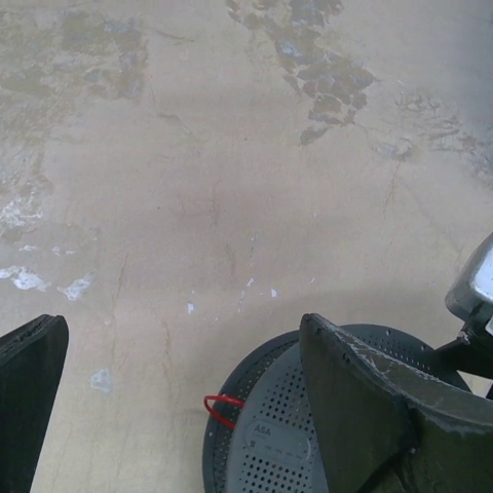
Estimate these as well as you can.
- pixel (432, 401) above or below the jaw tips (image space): Below
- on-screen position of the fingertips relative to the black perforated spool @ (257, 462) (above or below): Above
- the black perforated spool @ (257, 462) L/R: Right
